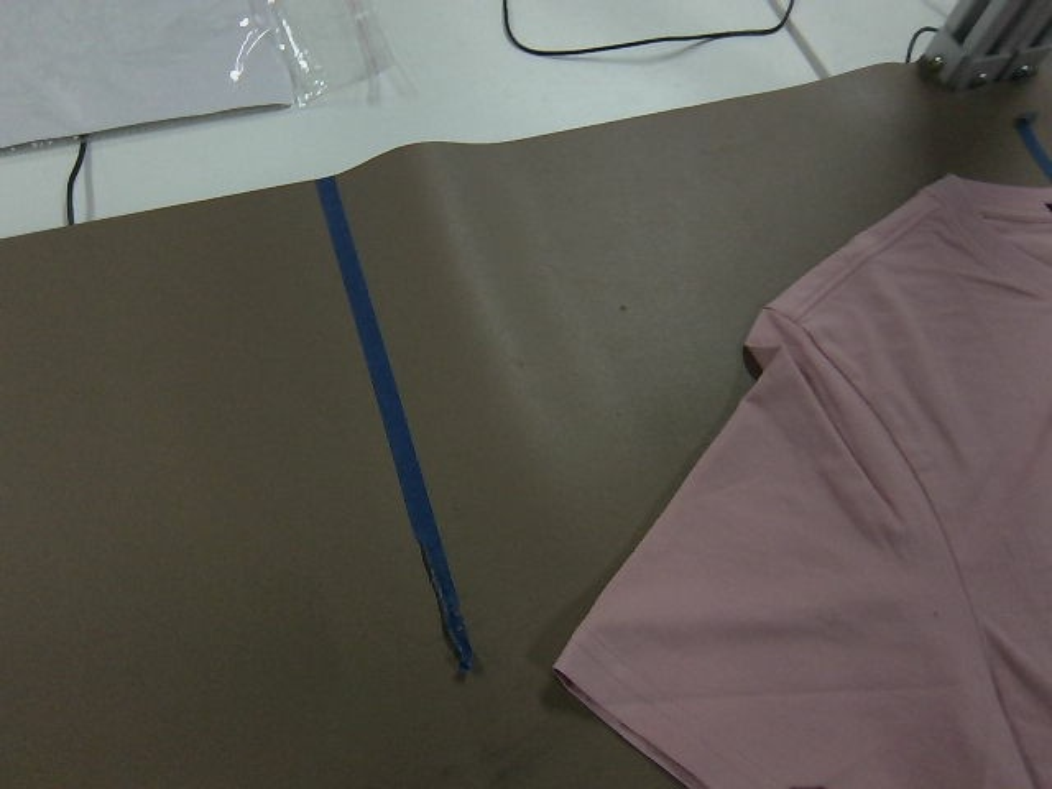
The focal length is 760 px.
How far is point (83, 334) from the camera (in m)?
0.351
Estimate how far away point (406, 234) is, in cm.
38.5
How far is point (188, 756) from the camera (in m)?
0.277
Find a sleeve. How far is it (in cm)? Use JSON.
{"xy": [779, 641], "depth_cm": 31.0}
